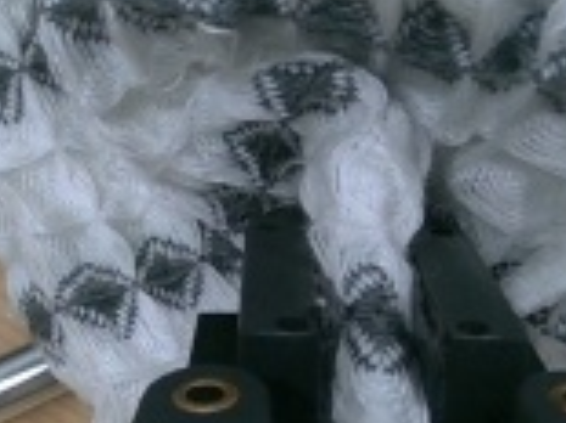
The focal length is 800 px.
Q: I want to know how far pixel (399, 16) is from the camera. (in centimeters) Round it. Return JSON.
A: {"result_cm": 9}
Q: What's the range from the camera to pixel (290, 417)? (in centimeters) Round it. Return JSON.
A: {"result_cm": 8}
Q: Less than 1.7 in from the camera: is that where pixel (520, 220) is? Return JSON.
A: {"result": false}
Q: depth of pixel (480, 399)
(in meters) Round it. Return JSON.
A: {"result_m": 0.08}
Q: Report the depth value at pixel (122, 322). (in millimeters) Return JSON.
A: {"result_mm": 98}
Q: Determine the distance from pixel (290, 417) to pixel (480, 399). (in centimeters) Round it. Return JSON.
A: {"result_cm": 2}
